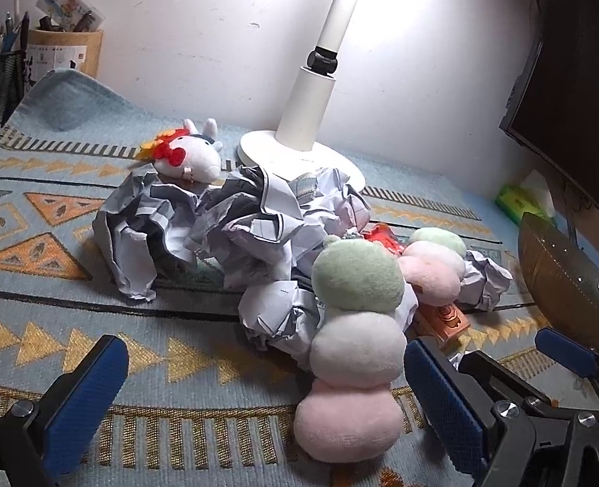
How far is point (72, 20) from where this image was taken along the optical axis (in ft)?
0.768

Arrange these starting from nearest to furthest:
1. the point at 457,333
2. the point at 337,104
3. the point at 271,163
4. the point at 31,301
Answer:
the point at 31,301
the point at 457,333
the point at 271,163
the point at 337,104

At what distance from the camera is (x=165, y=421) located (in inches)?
4.91

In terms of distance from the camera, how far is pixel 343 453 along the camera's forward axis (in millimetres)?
123

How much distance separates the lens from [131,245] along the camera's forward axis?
16.8 centimetres

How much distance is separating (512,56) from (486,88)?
0.097 meters

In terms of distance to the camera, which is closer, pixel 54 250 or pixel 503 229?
pixel 54 250

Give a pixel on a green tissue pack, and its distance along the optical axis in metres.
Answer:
(523, 201), 0.610 metres

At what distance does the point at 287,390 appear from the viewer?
162mm

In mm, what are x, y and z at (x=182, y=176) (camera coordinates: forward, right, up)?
(269, -100, 59)

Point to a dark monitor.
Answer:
(585,62)

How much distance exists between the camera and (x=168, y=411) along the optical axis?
0.130 m

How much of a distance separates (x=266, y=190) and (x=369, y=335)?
85 mm

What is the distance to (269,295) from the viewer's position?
16.6 cm

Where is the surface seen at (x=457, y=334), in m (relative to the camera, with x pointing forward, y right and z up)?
(0.220, 0.119, -0.067)

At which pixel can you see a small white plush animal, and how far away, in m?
(193, 156), 0.264 m

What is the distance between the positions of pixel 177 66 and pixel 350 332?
1.251ft

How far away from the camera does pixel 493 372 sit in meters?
0.125

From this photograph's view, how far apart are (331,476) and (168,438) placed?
0.079 m

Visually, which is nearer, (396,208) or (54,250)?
(54,250)
